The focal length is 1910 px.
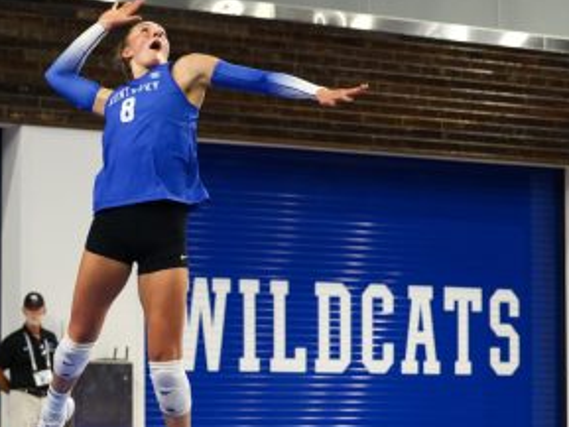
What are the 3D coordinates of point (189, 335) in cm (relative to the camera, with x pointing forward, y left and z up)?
(1977, 98, -126)

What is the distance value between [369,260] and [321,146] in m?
1.50

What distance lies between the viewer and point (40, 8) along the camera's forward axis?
1853 centimetres

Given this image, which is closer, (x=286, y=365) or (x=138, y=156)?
(x=138, y=156)

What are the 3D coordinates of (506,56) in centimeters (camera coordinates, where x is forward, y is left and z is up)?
(2173, -252, 179)

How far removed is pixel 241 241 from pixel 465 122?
10.1 feet

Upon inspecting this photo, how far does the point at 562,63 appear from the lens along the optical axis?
22112 millimetres

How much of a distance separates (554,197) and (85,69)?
21.2 feet

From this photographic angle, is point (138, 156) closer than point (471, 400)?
Yes

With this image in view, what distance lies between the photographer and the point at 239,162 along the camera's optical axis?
20212 millimetres

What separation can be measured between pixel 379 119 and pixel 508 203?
227 centimetres

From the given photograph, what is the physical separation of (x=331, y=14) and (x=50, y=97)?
3.41 m

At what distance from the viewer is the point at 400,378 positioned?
2131 centimetres

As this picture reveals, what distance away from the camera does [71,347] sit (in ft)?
32.1

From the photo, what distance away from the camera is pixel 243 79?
9.56 m

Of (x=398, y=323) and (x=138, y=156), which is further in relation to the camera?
(x=398, y=323)

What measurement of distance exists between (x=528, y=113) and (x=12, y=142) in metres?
6.38

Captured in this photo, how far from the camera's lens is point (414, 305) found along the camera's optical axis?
21.4 metres

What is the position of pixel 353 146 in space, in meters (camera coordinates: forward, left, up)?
(20.66, -0.74, 0.72)

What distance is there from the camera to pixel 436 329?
21593 millimetres

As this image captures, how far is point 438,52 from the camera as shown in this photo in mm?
21239
